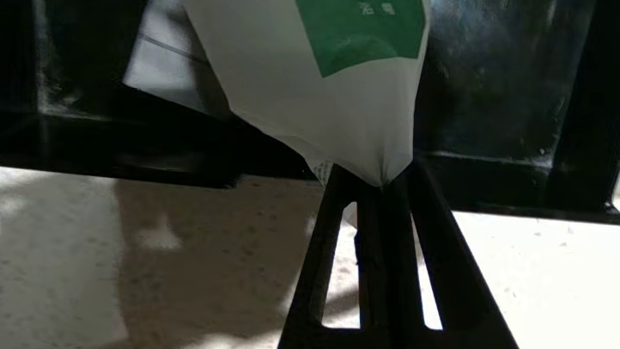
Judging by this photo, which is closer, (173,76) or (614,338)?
(173,76)

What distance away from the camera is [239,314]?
0.244 m

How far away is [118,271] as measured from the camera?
0.238 m

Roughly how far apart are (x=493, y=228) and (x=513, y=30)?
8.2 centimetres

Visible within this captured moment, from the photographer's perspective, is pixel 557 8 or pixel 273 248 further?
pixel 273 248

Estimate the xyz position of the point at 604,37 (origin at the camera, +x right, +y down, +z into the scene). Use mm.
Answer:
(103, -48, 192)

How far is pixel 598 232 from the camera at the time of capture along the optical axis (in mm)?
235

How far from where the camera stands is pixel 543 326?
0.246 metres

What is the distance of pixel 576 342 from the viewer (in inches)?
9.78

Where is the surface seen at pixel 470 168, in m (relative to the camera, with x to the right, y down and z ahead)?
(0.060, -0.003, 0.209)

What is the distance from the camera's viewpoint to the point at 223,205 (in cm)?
22.9

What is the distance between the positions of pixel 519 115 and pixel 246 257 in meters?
0.123

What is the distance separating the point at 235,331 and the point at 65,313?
0.240 feet

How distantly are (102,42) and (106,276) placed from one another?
0.323 feet

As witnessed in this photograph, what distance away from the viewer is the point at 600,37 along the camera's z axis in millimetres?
193

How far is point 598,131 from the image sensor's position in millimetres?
192

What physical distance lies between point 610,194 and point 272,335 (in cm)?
14.8

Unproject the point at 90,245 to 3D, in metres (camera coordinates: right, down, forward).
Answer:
(-0.091, 0.029, 0.234)

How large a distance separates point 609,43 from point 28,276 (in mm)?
243

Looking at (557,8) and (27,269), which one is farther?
(27,269)

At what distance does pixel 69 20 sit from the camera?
19.7 cm
